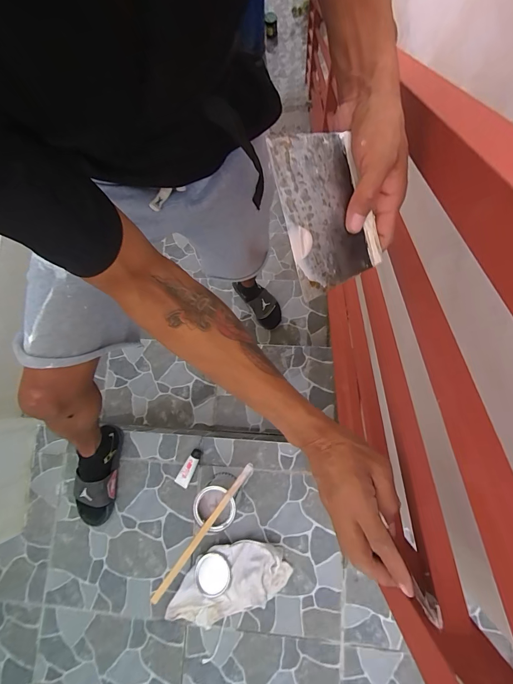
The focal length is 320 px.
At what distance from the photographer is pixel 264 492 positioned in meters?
0.860

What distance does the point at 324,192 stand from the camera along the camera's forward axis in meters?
0.292

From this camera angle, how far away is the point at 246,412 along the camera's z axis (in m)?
1.051

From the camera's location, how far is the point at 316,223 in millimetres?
294

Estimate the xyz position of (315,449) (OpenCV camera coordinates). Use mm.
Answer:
(63, 114, 345)

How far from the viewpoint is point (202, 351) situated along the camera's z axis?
346mm

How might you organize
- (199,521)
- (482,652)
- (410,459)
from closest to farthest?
1. (482,652)
2. (410,459)
3. (199,521)

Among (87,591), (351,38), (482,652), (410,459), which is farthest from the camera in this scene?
(87,591)

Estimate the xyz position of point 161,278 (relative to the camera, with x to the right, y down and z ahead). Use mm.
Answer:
(-99, -66, 337)

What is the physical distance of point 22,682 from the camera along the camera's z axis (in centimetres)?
78.9

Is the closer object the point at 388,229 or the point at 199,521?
the point at 388,229

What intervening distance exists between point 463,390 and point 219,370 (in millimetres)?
235

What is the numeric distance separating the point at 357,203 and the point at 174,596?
0.963 m

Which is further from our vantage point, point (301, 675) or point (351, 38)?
point (301, 675)

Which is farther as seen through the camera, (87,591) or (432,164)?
(87,591)

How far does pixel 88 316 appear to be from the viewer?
48.7 cm

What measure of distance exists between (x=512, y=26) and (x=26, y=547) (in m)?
1.338

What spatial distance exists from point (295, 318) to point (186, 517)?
77.7 cm

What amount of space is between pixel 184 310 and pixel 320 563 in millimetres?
809

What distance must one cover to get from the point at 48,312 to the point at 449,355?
50.8cm

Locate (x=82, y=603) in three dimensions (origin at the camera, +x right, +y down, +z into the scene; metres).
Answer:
(-0.443, 0.667, 0.822)

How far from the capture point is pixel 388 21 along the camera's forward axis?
273mm

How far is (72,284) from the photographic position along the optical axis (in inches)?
17.94
